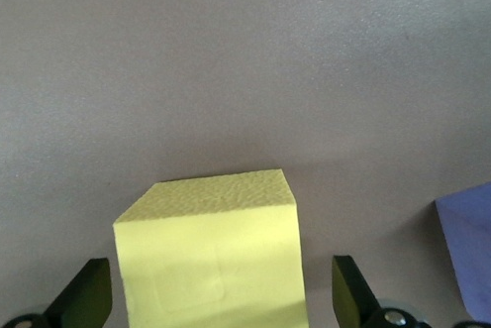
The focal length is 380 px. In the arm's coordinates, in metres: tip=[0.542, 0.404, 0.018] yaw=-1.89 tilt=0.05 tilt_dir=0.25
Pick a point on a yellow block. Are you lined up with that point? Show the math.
Yellow block: at (213, 267)
Going straight down, the gripper lands at: (221, 264)
Gap right in the picture ≈ 0.002 m
Gap up in the picture ≈ 0.017 m
Picture right, in the arm's axes = (cos(yaw), sin(yaw)) = (cos(-1.89), sin(-1.89)) = (-0.314, -0.949)
Picture up, in the arm's axes = (-sin(yaw), cos(yaw)) = (0.949, -0.314)
Move = gap right · picture right + gap up · picture up = 0.002 · (-0.314, -0.949) + 0.017 · (0.949, -0.314) = (0.016, -0.007) m
Goal = tip + move = (0.542, 0.404) + (0.016, -0.007) = (0.558, 0.397) m
Length of the move = √(0.016² + (-0.007)²) = 0.017 m
Lined up (within 0.02 m)? 0.017 < 0.02, so yes
